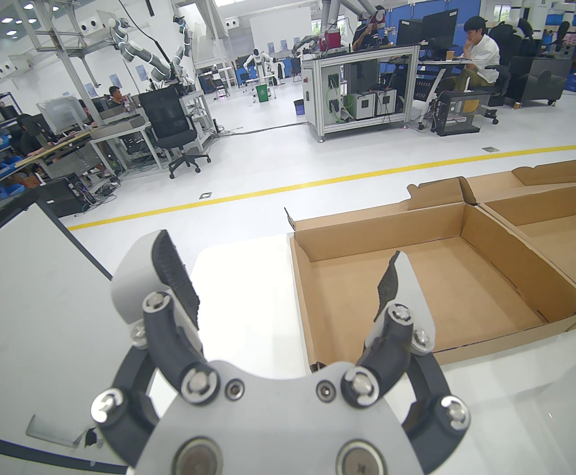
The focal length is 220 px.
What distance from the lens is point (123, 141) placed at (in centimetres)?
352.4

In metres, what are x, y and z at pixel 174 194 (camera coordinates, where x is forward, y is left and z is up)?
(2.517, 1.254, 0.535)

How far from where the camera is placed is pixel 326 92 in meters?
2.64

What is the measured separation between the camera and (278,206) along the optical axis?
1944 millimetres

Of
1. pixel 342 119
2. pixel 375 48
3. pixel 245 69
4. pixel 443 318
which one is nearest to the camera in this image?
pixel 443 318

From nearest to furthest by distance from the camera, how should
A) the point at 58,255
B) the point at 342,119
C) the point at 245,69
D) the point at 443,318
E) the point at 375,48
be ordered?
the point at 443,318 → the point at 58,255 → the point at 375,48 → the point at 342,119 → the point at 245,69

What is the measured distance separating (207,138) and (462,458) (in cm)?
438.7

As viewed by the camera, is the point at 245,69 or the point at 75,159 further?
the point at 245,69

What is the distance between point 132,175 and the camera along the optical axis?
131.09 inches

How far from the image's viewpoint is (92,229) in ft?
7.56

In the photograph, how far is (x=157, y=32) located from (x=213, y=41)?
209.3 centimetres

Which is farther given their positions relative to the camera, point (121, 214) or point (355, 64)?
point (355, 64)

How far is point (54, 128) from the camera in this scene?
271.4cm

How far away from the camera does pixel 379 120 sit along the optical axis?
276.4cm

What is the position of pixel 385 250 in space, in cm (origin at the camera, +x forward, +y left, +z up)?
(39.9, -19.6, -1.9)

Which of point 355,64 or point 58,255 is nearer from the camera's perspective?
point 58,255

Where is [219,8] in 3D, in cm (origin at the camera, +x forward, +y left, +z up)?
(470.8, 145.3, 550.2)

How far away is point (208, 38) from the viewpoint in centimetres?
473.1

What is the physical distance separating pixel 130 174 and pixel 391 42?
4.29 m

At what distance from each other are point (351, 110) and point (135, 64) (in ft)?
11.36

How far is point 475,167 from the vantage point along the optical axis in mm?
1908

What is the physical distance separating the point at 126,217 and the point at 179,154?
4.515ft

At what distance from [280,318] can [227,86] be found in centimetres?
700.1
